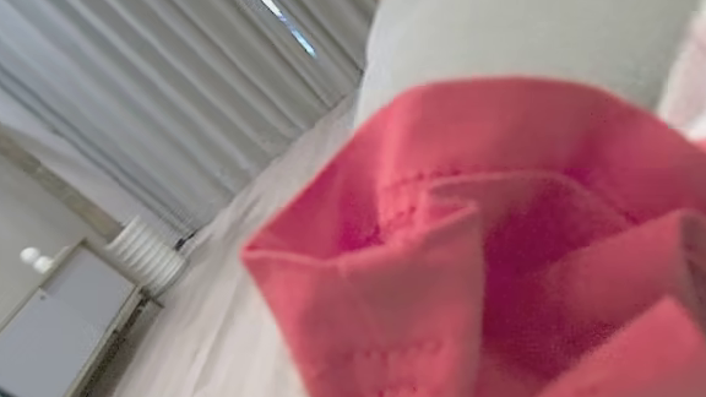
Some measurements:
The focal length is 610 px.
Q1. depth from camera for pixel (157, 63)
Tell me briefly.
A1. The camera is 12.1 ft from pixel (157, 63).

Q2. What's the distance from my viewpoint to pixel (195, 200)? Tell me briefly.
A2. Around 13.1 ft.

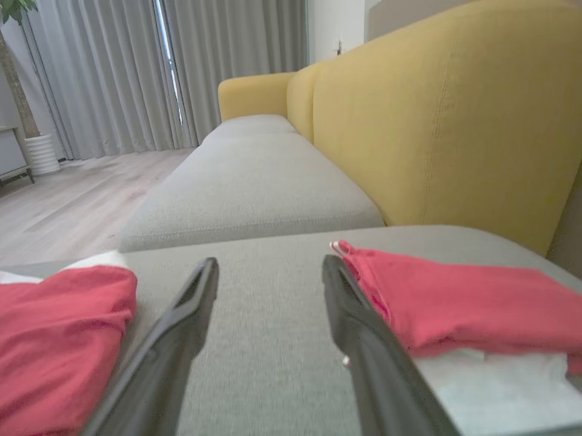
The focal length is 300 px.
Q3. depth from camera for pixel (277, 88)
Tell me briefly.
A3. The camera is 8.5 ft from pixel (277, 88).

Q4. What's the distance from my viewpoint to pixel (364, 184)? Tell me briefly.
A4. Around 2.6 ft.

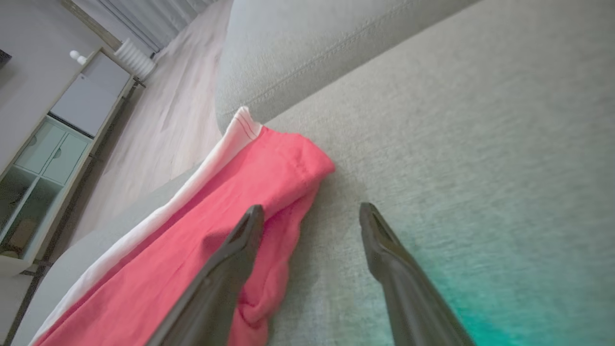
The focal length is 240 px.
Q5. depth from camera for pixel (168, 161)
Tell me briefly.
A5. The camera is 4.0 ft from pixel (168, 161).

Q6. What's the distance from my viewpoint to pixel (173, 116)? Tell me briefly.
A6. Around 5.0 ft.

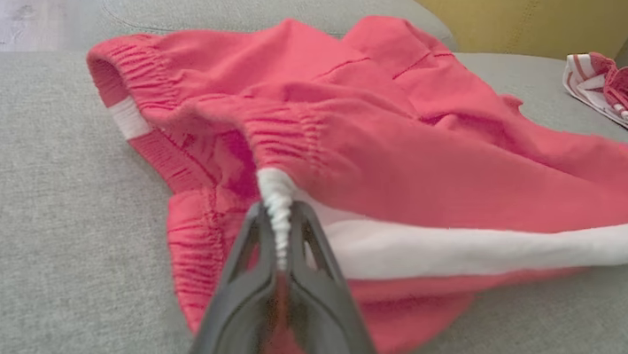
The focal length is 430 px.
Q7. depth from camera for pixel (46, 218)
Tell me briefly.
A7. The camera is 0.5 ft from pixel (46, 218).

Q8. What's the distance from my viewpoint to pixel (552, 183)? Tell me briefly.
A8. Around 0.7 ft.

